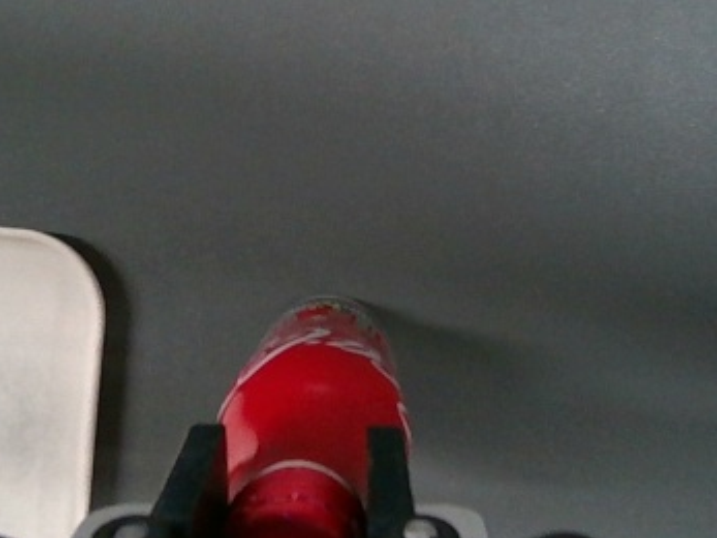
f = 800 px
(1) Could you tell me how far apart the bottle at (308, 402) and the spot at (606, 261) really are?
Solution: ~17.2 cm
(2) How much distance separates the camera from the bottle at (308, 402)?
Solution: ~18.7 cm
(3) In this picture, how far from the camera is the spot at (656, 150)?
Solution: ~31.2 cm
(4) What's the distance to the spot at (277, 152) from the camera position?
Solution: ~31.2 cm
(5) Give me the depth of the spot at (666, 52).
Solution: ~30.9 cm
(6) If I'm looking through this camera, how far away is the spot at (579, 232)?
Solution: ~31.5 cm
(7) Find the distance between the spot at (606, 168) and the camera.
Solution: ~31.3 cm
